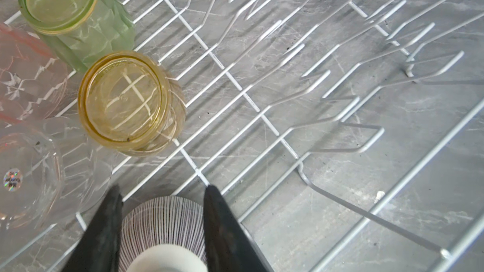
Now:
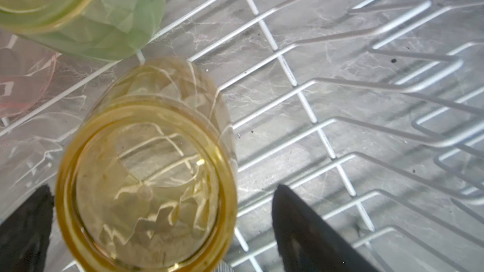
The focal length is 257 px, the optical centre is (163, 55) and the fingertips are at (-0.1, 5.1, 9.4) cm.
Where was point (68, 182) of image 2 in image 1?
[82, 103]
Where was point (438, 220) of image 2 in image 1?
[350, 152]
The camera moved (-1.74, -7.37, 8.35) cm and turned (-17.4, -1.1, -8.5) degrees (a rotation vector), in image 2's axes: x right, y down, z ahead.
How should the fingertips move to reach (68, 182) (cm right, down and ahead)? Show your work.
Same point in image 1: (82, 103)
Lens distortion: small
Corrected for the turn = (82, 103) rotated by (17.4, 1.1, 8.5) degrees = (87, 12)
Shift in y = 12 - 182 = -170 px
Pixels from centre = 12 - 55 = -43 px
Depth = (focal length × move down - pixels from centre × move ahead) / shift = (257 × (-7.37) - (-43) × 8.35) / (-170) = (-1894.09 - (-359.05)) / (-170) = -1535.04 / (-170) = 9.0 cm
Right of the camera ≈ -3.3 cm
Down from the camera ≈ 4.2 cm
From the fingertips = (right, down, depth) - fingertips = (-3.3, 4.2, 9.0) - (-0.1, 5.1, 9.4) = (-3.2, -0.9, -0.4) cm
Would closing now pinch that exact spot? maybe
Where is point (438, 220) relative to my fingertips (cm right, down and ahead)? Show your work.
Same point in image 1: (350, 152)
Lens distortion: small
Corrected for the turn = (350, 152) rotated by (17.4, 1.1, 8.5) degrees = (333, 95)
Shift in y = 95 - 220 = -125 px
Pixels from centre = 95 - 55 = 40 px
Depth = (focal length × move down - pixels from centre × move ahead) / shift = (257 × (-7.37) - 40 × 8.35) / (-125) = (-1894.09 - 334) / (-125) = -2228.09 / (-125) = 17.8 cm
Right of the camera ≈ 19.1 cm
Down from the camera ≈ 10.7 cm
From the fingertips = (right, down, depth) - fingertips = (19.1, 10.7, 17.8) - (-0.1, 5.1, 9.4) = (19.2, 5.6, 8.4) cm
Would closing now pinch that exact spot? no
